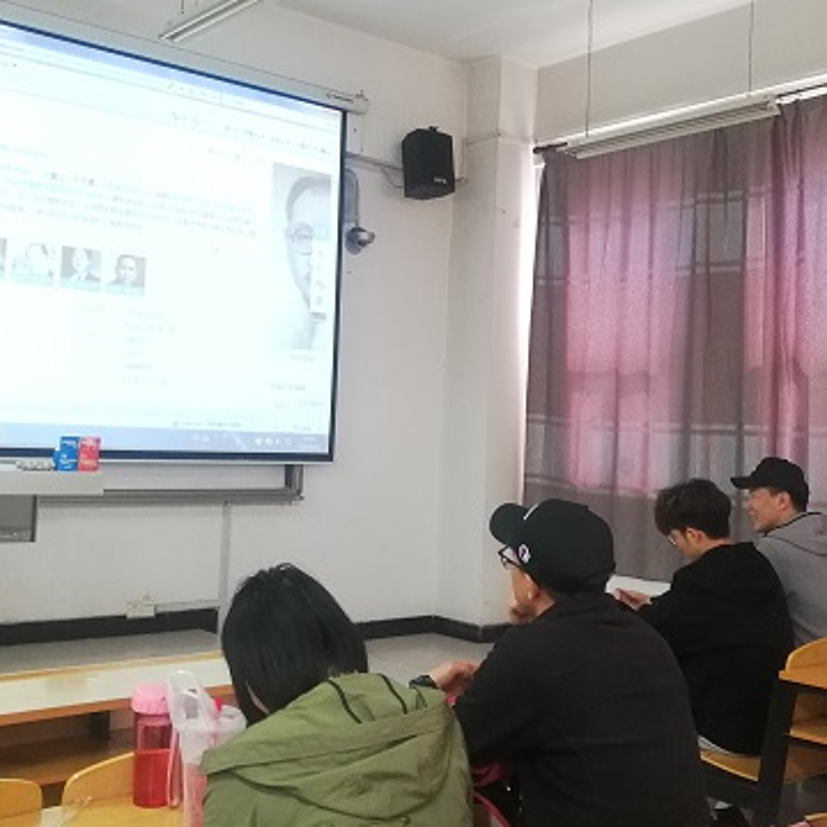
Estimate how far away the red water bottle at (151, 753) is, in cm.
178.0
